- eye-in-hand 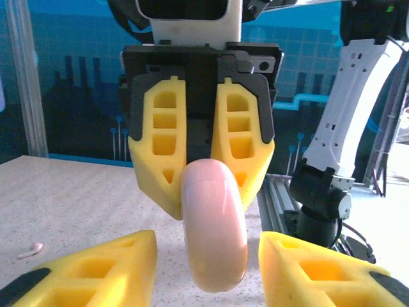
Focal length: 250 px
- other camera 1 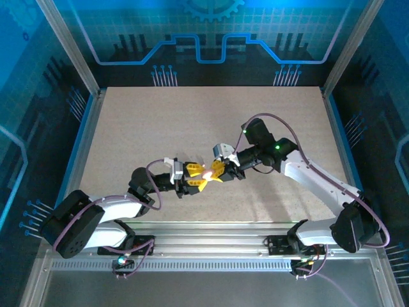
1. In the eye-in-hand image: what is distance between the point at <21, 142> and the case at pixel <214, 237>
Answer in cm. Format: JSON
{"estimate_cm": 88.3}
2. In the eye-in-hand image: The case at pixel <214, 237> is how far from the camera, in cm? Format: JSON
{"estimate_cm": 7.3}
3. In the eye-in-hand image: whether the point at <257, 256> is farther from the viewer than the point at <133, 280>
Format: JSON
{"estimate": true}
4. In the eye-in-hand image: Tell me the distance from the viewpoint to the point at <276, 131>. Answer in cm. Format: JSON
{"estimate_cm": 70.3}
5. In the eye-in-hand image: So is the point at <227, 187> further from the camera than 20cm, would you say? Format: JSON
{"estimate": false}
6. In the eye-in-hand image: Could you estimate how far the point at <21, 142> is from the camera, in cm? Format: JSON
{"estimate_cm": 75.3}
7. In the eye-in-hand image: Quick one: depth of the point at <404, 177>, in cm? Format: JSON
{"estimate_cm": 80.1}
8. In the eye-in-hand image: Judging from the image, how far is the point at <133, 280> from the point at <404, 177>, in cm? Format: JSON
{"estimate_cm": 99.5}
